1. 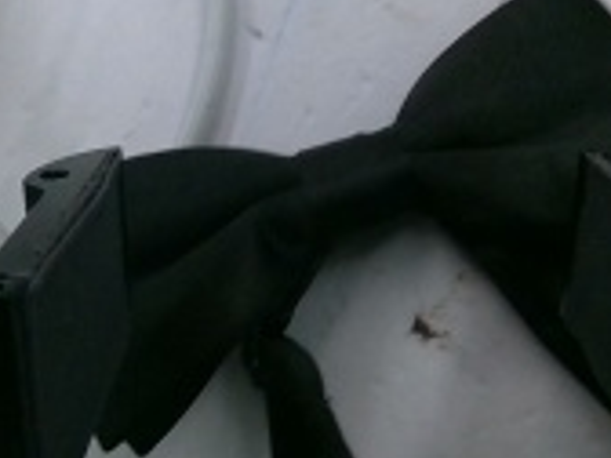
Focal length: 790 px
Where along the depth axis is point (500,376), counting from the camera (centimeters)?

12.5cm, roughly.

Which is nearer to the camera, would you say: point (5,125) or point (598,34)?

It's point (598,34).

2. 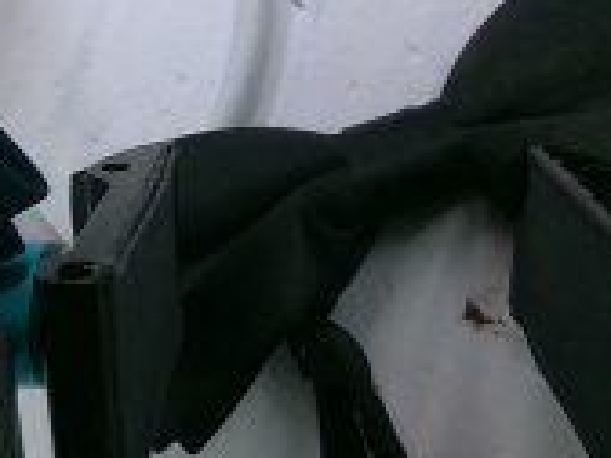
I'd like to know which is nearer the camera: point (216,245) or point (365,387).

Point (216,245) is closest.

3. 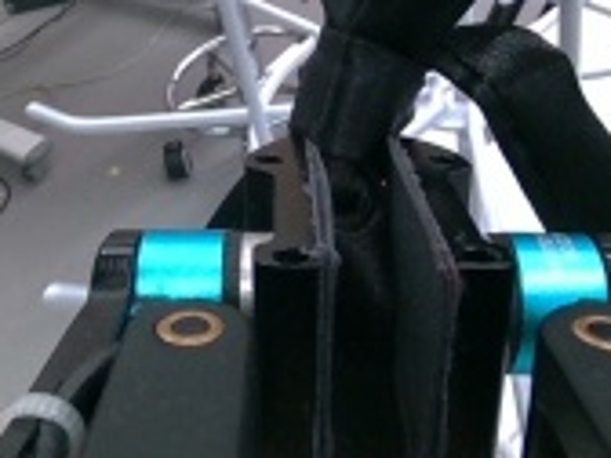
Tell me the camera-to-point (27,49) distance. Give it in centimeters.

I'd estimate 192.4cm.

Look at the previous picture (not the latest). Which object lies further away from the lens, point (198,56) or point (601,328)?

The farther one is point (198,56).

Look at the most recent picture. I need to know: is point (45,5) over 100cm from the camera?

yes

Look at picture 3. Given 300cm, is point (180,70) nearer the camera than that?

yes

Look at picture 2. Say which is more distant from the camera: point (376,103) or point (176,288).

The more distant is point (376,103).

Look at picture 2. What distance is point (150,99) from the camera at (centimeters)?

About 13.7cm.

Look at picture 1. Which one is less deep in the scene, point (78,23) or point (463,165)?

Point (463,165) is the nearer one.

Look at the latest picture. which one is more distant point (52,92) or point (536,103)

Point (52,92), it's more distant.

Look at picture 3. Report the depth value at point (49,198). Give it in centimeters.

Point (49,198) sits about 152.1cm away.

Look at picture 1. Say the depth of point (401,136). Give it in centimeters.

It's about 11.7cm away.

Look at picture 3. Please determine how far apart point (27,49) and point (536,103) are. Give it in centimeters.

They're about 202.1cm apart.

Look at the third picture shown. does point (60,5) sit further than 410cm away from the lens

no

